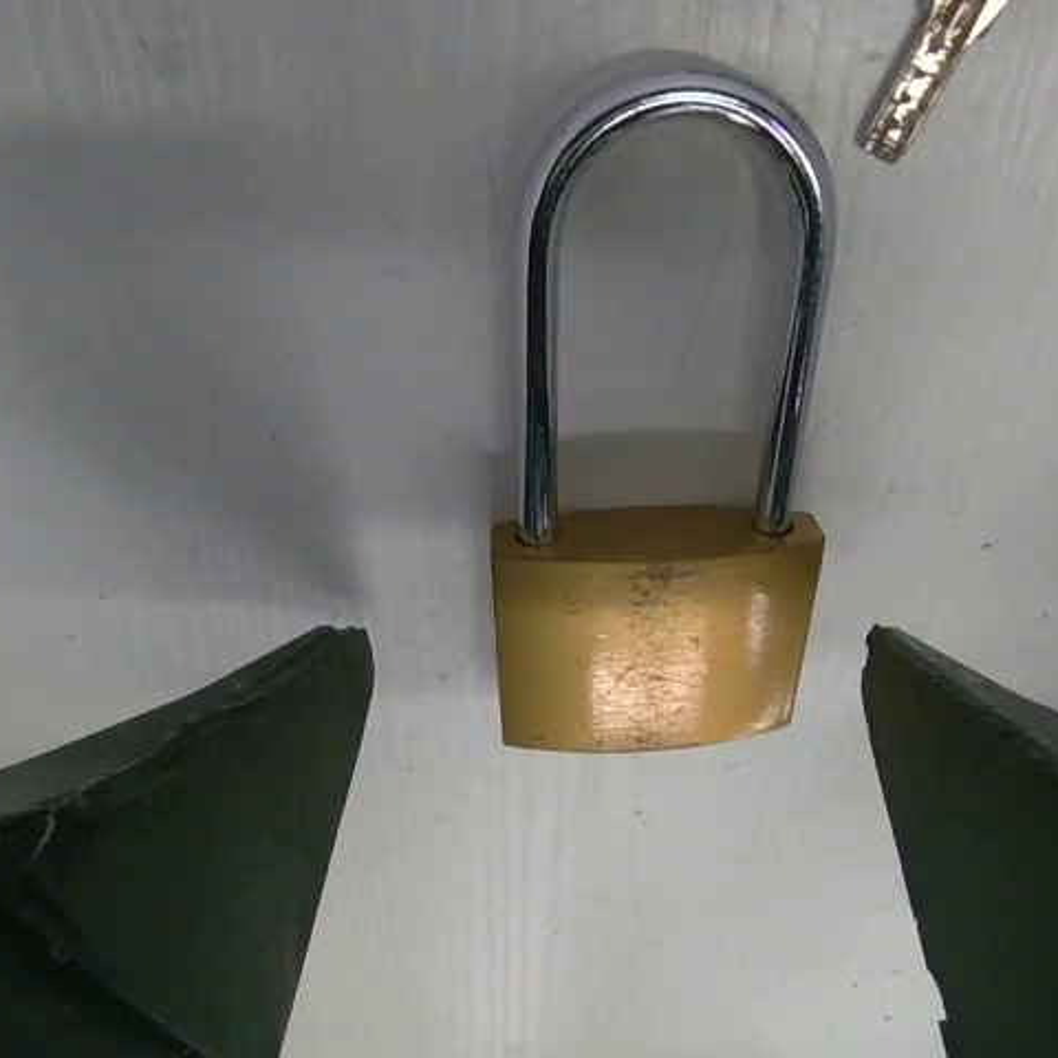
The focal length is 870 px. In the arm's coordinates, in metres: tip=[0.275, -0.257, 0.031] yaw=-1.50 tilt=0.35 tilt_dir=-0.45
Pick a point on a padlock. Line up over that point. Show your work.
Padlock: at (651, 622)
Where the gripper would land: (612, 642)
Gap right in the picture ~ 0.007 m
Gap up in the picture ~ 0.004 m
Picture right, in the arm's axes = (cos(yaw), sin(yaw)) = (cos(-1.50), sin(-1.50)) = (0.071, -0.997)
Picture up, in the arm's axes = (-sin(yaw), cos(yaw)) = (0.997, 0.071)
Move = gap right * picture right + gap up * picture up = 0.007 * (0.071, -0.997) + 0.004 * (0.997, 0.071) = (0.004, -0.007) m
New position = tip + move = (0.275, -0.257) + (0.004, -0.007) = (0.279, -0.264) m
Distance to move = sqrt(0.004**2 + (-0.007)**2) = 0.008 m
Lined up to begin with (within 0.02 m)? 0.008 < 0.02, so yes
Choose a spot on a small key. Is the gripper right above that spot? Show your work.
Small key: at (942, 54)
Where the gripper would land: (612, 642)
Gap right in the picture ~ 0.047 m
Gap up in the picture ~ 0.088 m
Picture right, in the arm's axes = (cos(yaw), sin(yaw)) = (cos(-1.50), sin(-1.50)) = (0.071, -0.997)
Picture up, in the arm's axes = (-sin(yaw), cos(yaw)) = (0.997, 0.071)
Move = gap right * picture right + gap up * picture up = 0.047 * (0.071, -0.997) + 0.088 * (0.997, 0.071) = (0.091, -0.041) m
New position = tip + move = (0.275, -0.257) + (0.091, -0.041) = (0.366, -0.298) m
Distance to move = sqrt(0.091**2 + (-0.041)**2) = 0.100 m
Lined up (within 0.02 m)? 0.100 >= 0.02, so no
